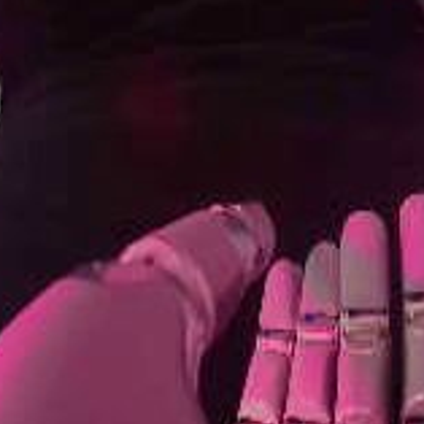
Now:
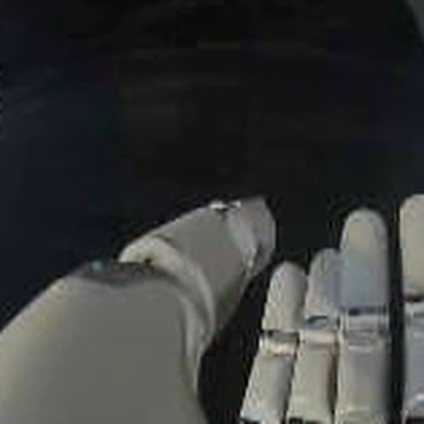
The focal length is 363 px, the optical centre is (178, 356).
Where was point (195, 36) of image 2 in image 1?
[206, 38]
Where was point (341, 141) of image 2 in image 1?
[353, 143]
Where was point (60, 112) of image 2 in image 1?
[71, 114]
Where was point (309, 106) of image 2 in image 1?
[320, 108]
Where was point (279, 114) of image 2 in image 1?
[290, 116]
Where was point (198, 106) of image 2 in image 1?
[209, 108]
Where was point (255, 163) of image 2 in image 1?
[266, 165]
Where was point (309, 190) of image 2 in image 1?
[321, 192]
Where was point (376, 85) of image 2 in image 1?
[387, 86]
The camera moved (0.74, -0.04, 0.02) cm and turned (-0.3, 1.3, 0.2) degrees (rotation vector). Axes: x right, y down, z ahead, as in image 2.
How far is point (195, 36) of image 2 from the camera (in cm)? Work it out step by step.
Same point in image 1: (206, 38)
Lens distortion: too large to triangulate
Depth by eye ≈ 101.1 cm
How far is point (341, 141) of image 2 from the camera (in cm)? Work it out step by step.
Same point in image 1: (353, 143)
Lens distortion: too large to triangulate
Depth by eye ≈ 71.4 cm
